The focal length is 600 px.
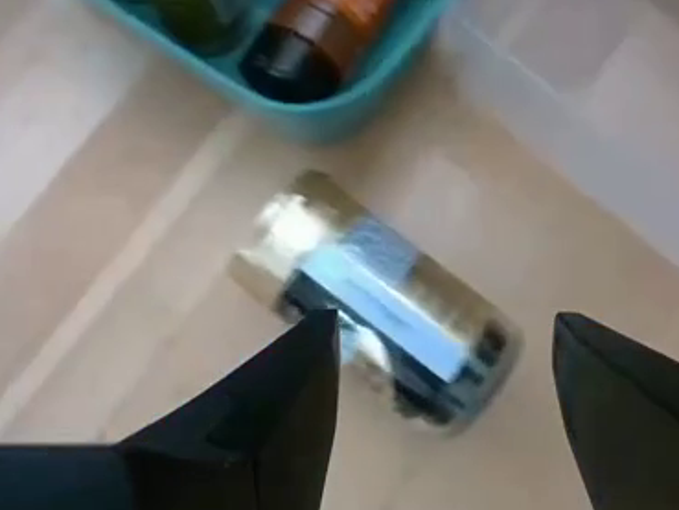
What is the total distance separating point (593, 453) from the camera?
0.284ft

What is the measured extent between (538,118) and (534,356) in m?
0.119

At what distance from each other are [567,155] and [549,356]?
0.330 feet

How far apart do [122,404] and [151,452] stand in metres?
0.259

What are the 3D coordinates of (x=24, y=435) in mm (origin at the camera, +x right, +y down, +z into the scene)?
(-140, 80, 276)

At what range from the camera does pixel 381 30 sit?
0.974 ft

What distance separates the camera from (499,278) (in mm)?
283

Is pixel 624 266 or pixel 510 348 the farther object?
pixel 624 266

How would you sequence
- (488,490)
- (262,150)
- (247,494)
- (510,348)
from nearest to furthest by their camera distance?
(247,494) → (510,348) → (488,490) → (262,150)

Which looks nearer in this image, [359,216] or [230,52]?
[359,216]

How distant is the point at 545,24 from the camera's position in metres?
0.304

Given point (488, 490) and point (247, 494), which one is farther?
point (488, 490)

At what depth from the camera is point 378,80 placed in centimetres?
21.4

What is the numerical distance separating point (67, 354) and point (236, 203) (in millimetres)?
103

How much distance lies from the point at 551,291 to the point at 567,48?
0.129 m

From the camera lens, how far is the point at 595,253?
0.933 feet

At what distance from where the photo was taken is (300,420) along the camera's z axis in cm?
7.5

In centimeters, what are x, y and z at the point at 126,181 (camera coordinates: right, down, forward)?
(-10.3, -3.6, 29.5)

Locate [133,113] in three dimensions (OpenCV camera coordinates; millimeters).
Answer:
(-102, -71, 301)

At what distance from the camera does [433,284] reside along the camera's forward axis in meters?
0.229

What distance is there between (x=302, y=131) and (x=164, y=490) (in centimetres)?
23.8

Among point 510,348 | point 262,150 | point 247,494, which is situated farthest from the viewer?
point 262,150

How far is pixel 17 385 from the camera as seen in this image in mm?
280
